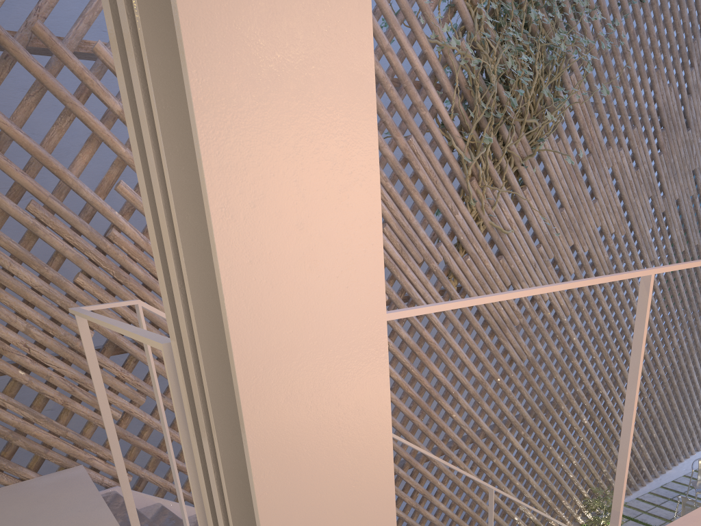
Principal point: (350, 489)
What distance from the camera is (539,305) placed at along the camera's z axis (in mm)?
2948

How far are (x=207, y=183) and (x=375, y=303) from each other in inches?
6.6

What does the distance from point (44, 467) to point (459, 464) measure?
2278 mm

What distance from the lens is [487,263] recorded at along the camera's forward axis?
8.48 ft

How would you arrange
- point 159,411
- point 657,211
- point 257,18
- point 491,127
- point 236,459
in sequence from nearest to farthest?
point 257,18
point 236,459
point 159,411
point 491,127
point 657,211

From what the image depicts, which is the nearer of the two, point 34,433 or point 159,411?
point 159,411

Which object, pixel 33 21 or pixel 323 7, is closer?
pixel 323 7

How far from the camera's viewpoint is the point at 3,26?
2499 millimetres

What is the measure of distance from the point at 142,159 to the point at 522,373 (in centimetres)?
279

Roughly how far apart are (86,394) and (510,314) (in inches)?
79.7

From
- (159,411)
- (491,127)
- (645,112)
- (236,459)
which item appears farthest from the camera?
(645,112)

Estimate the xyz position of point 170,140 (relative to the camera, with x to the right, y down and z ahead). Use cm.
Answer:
(-14, -27, 44)

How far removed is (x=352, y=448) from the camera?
528 millimetres

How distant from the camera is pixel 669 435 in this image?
4487mm

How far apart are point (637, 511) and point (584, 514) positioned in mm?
376

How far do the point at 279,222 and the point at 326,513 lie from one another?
252 millimetres

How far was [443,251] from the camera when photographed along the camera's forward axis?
2.39 m

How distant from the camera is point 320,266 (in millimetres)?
454

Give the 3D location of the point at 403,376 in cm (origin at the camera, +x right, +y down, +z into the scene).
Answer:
(24, -51, 252)

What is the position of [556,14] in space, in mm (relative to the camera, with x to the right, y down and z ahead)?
(857, -1981, 2347)

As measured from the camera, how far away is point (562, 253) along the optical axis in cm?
293

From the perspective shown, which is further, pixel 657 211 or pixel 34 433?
pixel 657 211

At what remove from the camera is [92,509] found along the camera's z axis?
139 centimetres
